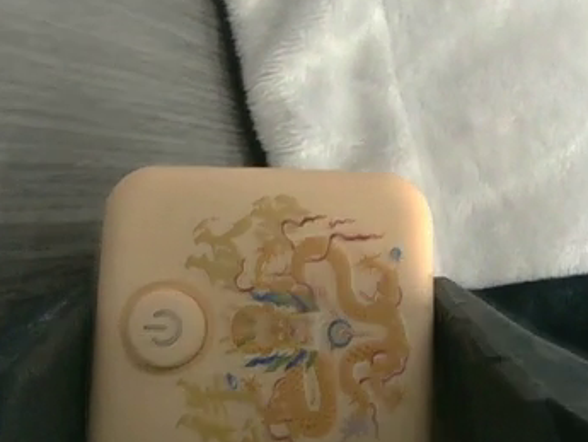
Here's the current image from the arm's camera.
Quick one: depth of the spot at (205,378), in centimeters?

11.2 centimeters

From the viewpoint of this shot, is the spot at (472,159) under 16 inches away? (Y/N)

Y

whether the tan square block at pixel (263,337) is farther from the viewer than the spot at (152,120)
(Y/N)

N

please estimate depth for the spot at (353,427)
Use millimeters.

111 millimeters

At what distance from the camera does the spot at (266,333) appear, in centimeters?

11.4 centimeters

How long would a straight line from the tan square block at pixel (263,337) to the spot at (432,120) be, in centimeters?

11.9 centimeters

